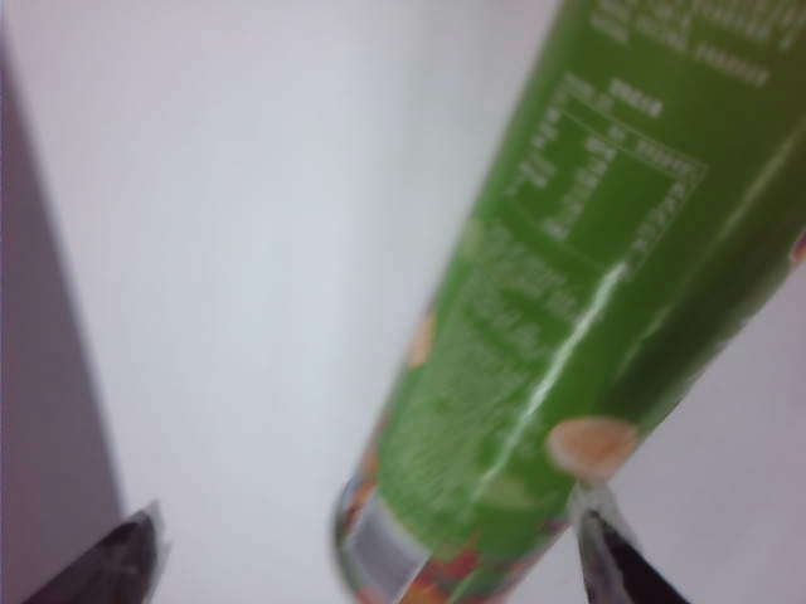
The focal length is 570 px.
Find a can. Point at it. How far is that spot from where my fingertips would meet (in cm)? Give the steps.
Where the fingertips would meet: at (356, 523), depth ≈ 9.6 cm
Can: at (636, 220), depth ≈ 10.8 cm
Forward = object depth - fingertip depth = 10.8 - 9.6 = 1.2 cm
Right of the fingertips ≈ 5.2 cm
Down from the fingertips ≈ -5.2 cm
Distance = √(forward² + right² + down²) = √(1.2² + 5.2² + (-5.2)²) = 7.5 cm
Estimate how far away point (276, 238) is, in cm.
23.1
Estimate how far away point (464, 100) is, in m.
0.176
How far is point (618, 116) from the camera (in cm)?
10.4
